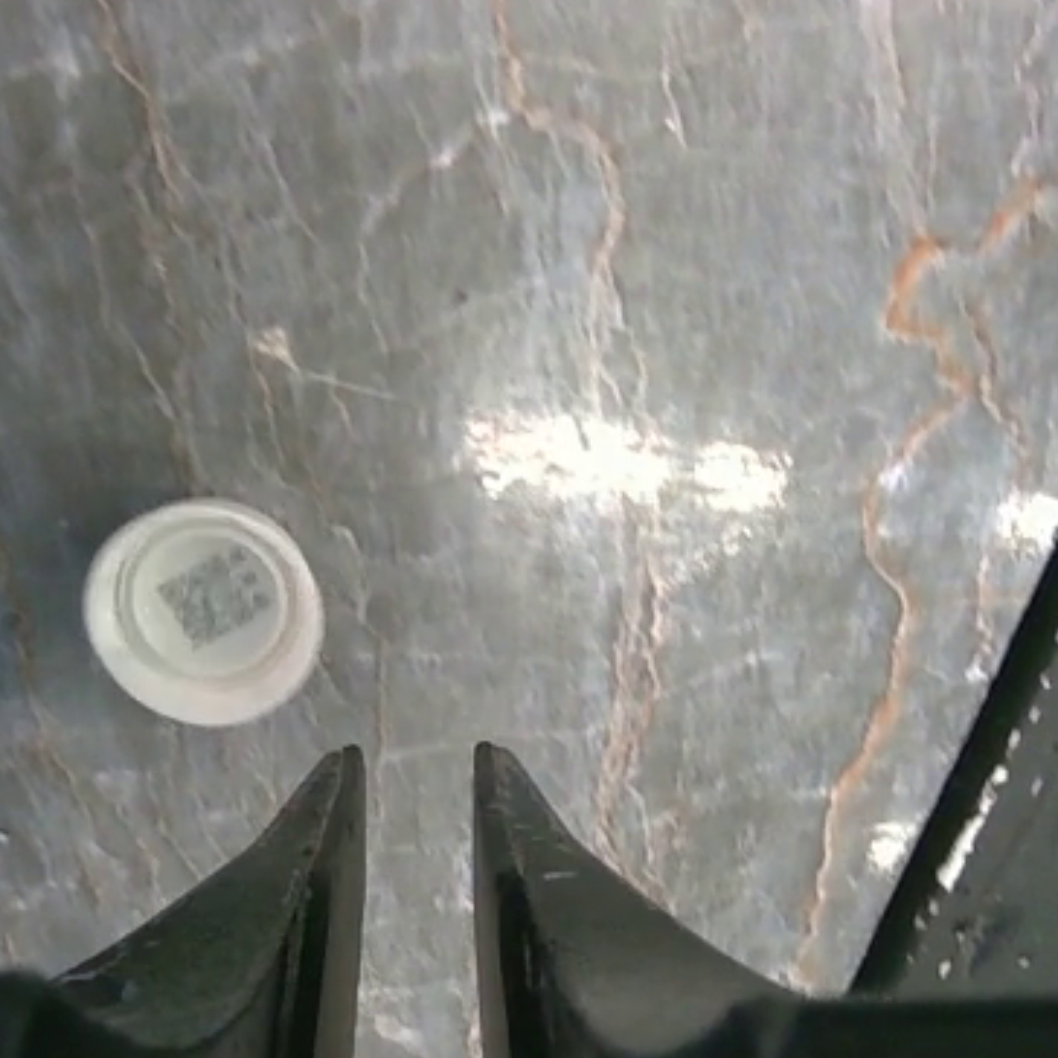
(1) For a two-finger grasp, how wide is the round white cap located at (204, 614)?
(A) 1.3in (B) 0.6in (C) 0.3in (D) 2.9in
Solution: A
